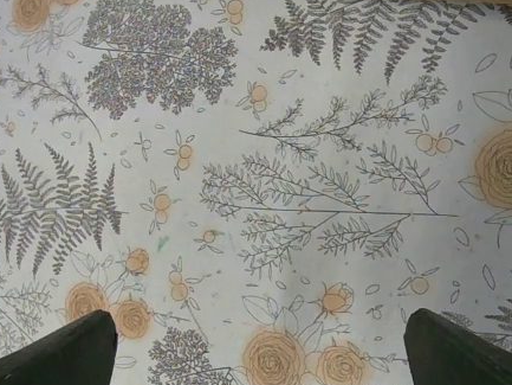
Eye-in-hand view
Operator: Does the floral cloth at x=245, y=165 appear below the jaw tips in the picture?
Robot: no
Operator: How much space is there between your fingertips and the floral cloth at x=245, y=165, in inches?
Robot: 7 inches
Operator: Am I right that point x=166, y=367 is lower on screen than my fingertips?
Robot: yes
